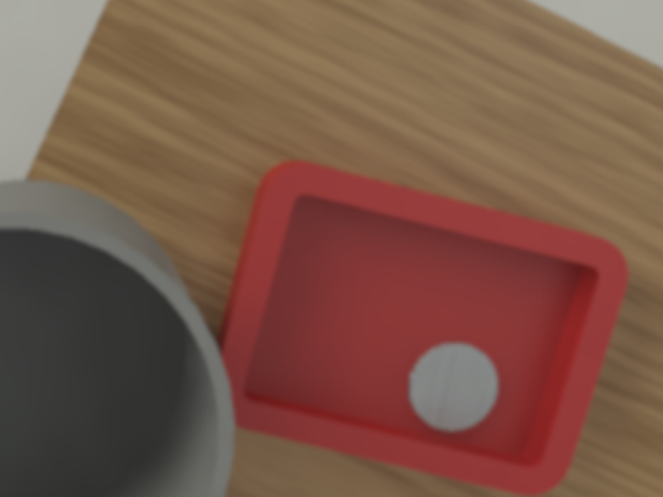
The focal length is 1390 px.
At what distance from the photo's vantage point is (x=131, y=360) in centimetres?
35.6

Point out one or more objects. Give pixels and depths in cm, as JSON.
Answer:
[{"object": "mug", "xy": [3, 426], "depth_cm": 35.2}, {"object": "coin", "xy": [452, 386], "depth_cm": 37.1}, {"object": "tray", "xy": [401, 294], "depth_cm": 36.7}]

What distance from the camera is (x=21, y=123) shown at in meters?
0.35

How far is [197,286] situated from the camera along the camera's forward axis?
360 millimetres

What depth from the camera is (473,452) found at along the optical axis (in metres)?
0.37

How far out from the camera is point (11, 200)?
29.1 centimetres

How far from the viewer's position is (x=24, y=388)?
351mm

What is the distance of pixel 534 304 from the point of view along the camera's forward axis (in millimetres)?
374

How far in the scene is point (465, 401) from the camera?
372 mm
